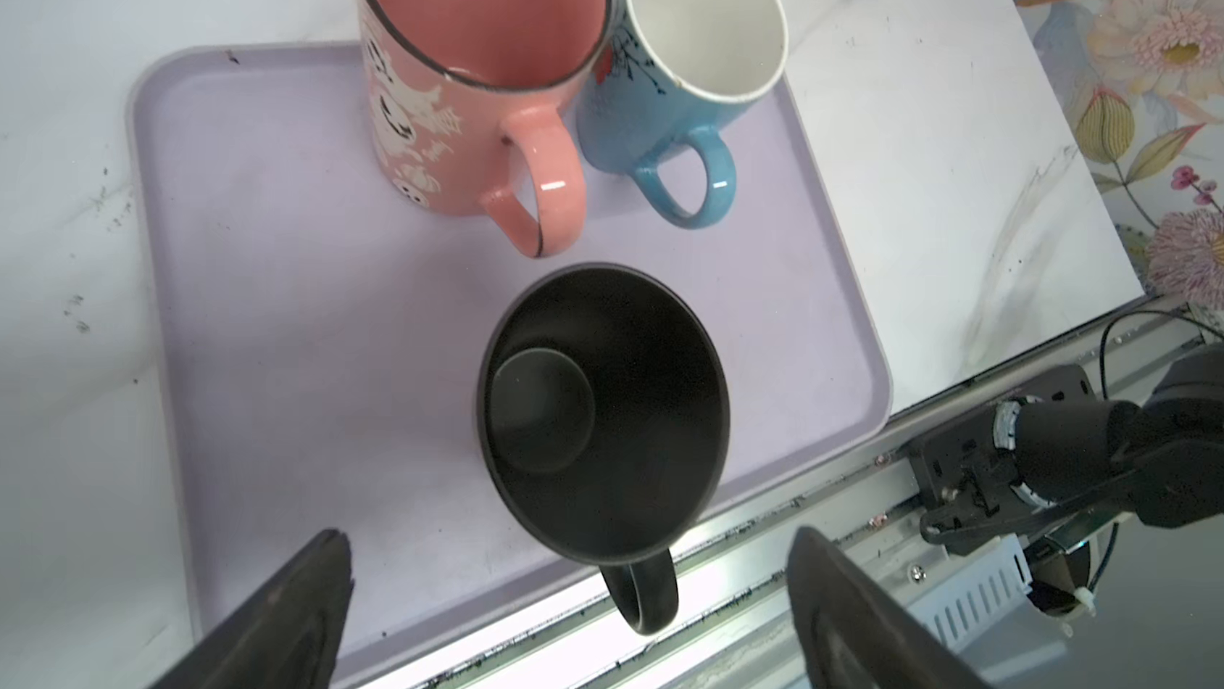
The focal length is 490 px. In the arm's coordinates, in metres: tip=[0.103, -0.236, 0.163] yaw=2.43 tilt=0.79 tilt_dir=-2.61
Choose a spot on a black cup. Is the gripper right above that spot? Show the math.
Black cup: at (604, 408)
Going straight down, the gripper lands at: (510, 519)
Error right in the image ≈ 0.065 m
Error up in the image ≈ 0.032 m
Image right, in the arm's axes = (cos(yaw), sin(yaw)) = (cos(2.43), sin(2.43)) = (-0.757, 0.653)
Image up, in the arm's axes = (-sin(yaw), cos(yaw)) = (-0.653, -0.757)
Move = error right × image right + error up × image up = 0.065 × (-0.757, 0.653) + 0.032 × (-0.653, -0.757) = (-0.070, 0.018) m
New position = tip + move = (0.103, -0.236) + (-0.070, 0.018) = (0.033, -0.218) m
Distance to move = √((-0.070)² + 0.018²) = 0.072 m
Lined up (within 0.02 m)? 0.072 ≥ 0.02, so no
